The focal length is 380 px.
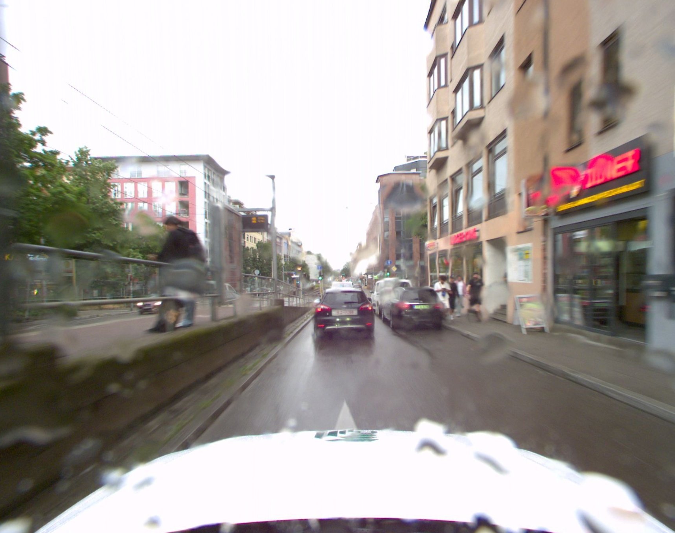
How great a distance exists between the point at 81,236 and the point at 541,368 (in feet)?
79.7

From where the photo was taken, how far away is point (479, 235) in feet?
50.6

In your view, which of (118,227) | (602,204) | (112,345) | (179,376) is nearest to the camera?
(112,345)

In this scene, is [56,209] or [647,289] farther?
[56,209]

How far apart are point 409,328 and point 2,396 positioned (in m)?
11.7

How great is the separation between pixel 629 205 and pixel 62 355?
29.5 feet

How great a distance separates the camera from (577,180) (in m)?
8.72

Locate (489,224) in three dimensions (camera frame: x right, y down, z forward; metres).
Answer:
(5.72, -1.55, 14.43)

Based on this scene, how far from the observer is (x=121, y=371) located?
349 cm

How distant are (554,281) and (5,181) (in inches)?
426

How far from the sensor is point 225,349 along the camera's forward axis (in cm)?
681

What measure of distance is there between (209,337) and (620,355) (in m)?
7.19

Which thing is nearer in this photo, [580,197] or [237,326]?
[237,326]

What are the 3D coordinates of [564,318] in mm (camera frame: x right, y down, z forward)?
(6027, 1375, 10025)

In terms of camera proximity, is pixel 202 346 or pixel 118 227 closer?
pixel 202 346

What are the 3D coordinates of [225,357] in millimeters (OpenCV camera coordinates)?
(-1983, 1601, 6714)

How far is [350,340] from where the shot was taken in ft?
34.6

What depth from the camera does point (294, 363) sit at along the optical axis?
771cm

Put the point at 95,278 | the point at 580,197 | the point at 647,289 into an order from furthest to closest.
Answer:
the point at 95,278 → the point at 580,197 → the point at 647,289

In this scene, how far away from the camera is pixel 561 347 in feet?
25.8

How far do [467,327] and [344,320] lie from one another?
4434 mm

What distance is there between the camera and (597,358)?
6702mm

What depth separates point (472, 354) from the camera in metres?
8.27
